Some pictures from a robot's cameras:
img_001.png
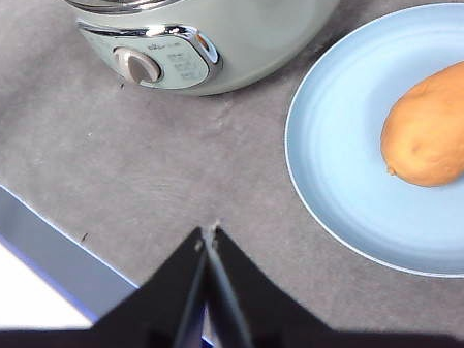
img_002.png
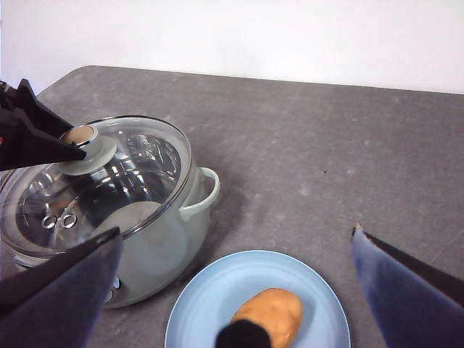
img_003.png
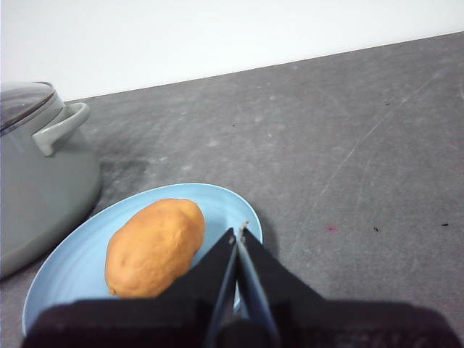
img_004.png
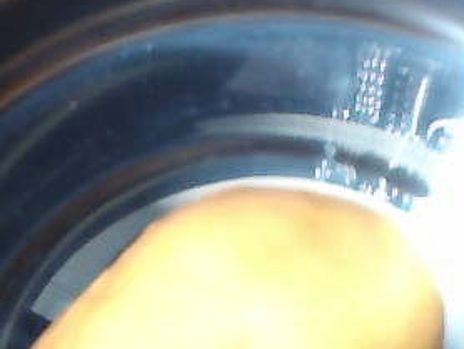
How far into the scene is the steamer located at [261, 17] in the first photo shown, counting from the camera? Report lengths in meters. 0.328
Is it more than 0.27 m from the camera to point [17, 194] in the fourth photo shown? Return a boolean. False
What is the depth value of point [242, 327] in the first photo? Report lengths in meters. 0.083
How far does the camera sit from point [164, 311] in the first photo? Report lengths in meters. 0.086
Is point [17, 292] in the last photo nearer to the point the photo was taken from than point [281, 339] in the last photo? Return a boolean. False
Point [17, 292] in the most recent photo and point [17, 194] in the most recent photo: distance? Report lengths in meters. 0.022
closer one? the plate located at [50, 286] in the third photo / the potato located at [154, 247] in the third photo potato
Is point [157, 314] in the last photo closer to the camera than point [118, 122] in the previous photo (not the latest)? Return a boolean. True
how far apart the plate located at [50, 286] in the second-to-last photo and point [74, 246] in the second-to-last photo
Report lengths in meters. 0.044
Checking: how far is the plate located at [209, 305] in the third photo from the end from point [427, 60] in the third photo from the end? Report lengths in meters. 0.605
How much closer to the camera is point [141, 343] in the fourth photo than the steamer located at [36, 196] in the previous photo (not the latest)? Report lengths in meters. 0.219
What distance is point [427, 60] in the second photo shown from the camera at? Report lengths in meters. 0.640
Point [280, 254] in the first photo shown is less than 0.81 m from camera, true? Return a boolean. True
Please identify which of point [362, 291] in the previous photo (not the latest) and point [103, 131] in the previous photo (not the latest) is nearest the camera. point [362, 291] in the previous photo (not the latest)
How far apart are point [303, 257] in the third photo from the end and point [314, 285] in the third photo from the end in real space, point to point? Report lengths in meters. 0.050
